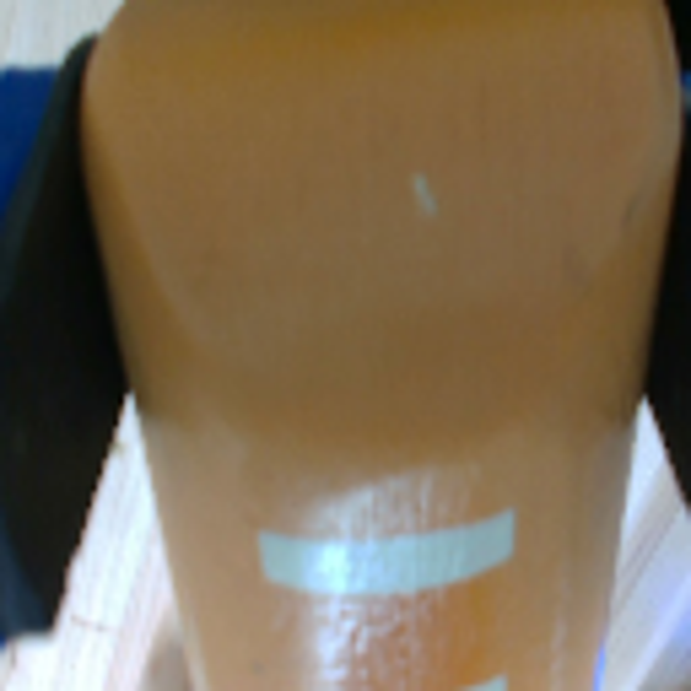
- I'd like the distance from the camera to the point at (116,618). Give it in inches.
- 19.0 in
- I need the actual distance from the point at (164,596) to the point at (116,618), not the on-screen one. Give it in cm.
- 4.1 cm
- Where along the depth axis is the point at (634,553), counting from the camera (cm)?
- 44.0 cm
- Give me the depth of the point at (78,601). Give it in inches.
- 18.5 in
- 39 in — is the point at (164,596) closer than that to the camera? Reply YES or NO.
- YES
